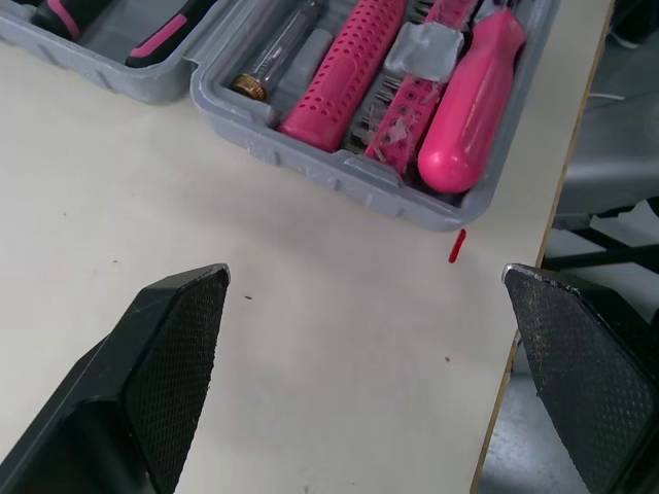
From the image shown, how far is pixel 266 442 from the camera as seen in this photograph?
0.404 feet

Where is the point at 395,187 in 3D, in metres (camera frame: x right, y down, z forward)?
(0.023, -0.020, 0.142)

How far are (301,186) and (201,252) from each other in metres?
0.045

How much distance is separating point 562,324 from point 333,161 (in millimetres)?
91

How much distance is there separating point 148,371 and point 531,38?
0.200 m

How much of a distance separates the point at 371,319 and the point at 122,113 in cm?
12.5

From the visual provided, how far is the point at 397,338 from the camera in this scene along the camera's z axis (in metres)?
0.139

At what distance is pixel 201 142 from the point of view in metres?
0.160

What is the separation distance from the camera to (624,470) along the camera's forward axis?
6.2 cm

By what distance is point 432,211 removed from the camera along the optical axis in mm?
139

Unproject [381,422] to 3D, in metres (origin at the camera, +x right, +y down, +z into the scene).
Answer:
(0.016, 0.056, 0.129)

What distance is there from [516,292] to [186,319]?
7.4cm

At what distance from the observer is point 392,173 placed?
0.478ft

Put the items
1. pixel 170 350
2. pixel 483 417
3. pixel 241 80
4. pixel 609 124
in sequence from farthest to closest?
pixel 609 124 → pixel 241 80 → pixel 483 417 → pixel 170 350

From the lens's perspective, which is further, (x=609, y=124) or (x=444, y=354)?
(x=609, y=124)

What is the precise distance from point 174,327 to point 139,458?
2.0 cm

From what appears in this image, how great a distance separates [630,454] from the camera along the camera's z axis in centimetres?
6.1

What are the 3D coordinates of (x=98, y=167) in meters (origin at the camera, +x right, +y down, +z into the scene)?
(-0.086, -0.029, 0.150)

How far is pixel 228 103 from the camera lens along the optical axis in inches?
5.74

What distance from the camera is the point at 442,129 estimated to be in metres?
0.148

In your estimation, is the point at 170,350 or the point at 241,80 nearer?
the point at 170,350

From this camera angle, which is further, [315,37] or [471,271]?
[315,37]

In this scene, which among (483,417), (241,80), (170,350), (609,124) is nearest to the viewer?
(170,350)
